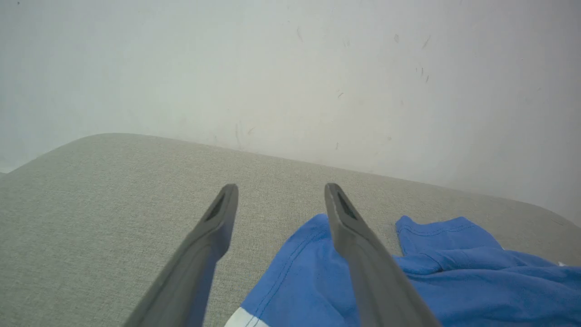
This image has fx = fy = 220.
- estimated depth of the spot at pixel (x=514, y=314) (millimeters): 201
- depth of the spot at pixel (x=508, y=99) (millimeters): 502
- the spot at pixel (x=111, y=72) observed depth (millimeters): 541
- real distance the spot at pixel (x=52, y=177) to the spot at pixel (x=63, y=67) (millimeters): 448
